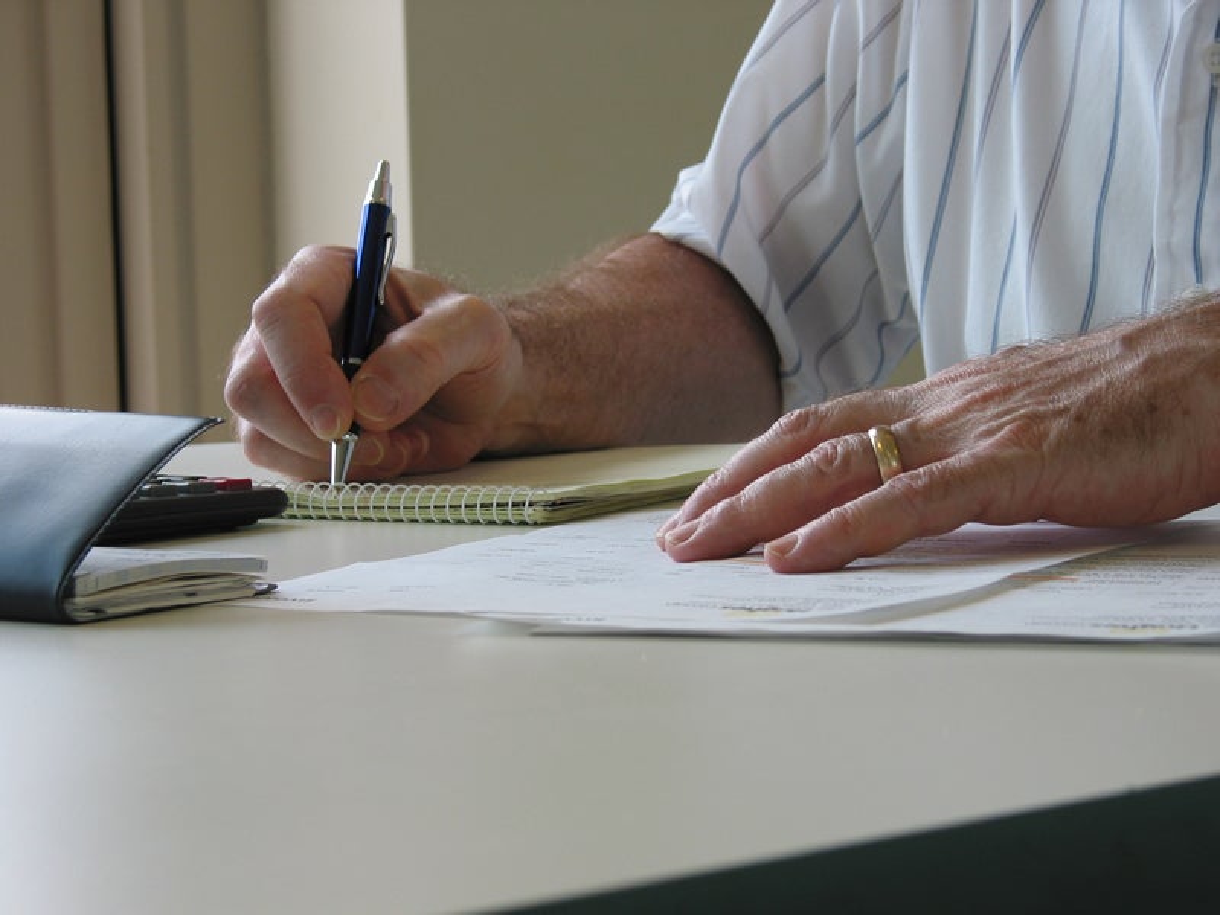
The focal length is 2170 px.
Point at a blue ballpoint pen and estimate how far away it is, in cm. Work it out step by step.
Position in the image: (365, 296)
Edges: (337, 482), (386, 162)
Size in pixels = √((386 − 337)² + (482 − 162)²) = 324 px
Real size ≈ 14.1 cm
Distance = focal length × real size ÷ size in pixels = 2170 × 14.1 ÷ 324 = 94.4 cm
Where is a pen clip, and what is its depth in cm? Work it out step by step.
Position in the image: (388, 258)
Edges: (380, 304), (394, 214)
Size in pixels = √((394 − 380)² + (304 − 214)²) = 91 px
Real size ≈ 4.0 cm
Distance = focal length × real size ÷ size in pixels = 2170 × 4.0 ÷ 91 = 95.4 cm
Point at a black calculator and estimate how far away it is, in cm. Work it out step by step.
Position in the image: (192, 508)
Edges: (105, 526), (287, 494)
Size in pixels = √((287 − 105)² + (526 − 494)²) = 185 px
Real size ≈ 6.9 cm
Distance = focal length × real size ÷ size in pixels = 2170 × 6.9 ÷ 185 = 80.9 cm
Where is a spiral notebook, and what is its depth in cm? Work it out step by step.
Position in the image: (522, 487)
Edges: (284, 514), (737, 446)
Size in pixels = √((737 − 284)² + (514 − 446)²) = 458 px
Real size ≈ 18.1 cm
Distance = focal length × real size ÷ size in pixels = 2170 × 18.1 ÷ 458 = 85.8 cm
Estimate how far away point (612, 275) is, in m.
1.209
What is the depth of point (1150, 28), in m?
1.008
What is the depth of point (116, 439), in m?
0.668
